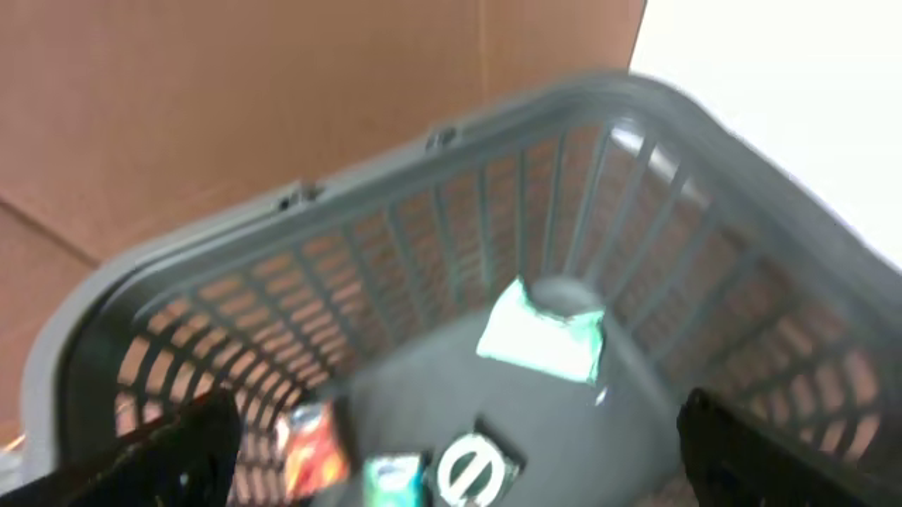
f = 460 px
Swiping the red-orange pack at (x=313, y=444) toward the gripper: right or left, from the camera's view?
Right
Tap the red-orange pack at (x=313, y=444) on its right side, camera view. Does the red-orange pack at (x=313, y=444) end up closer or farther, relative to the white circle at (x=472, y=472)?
Farther
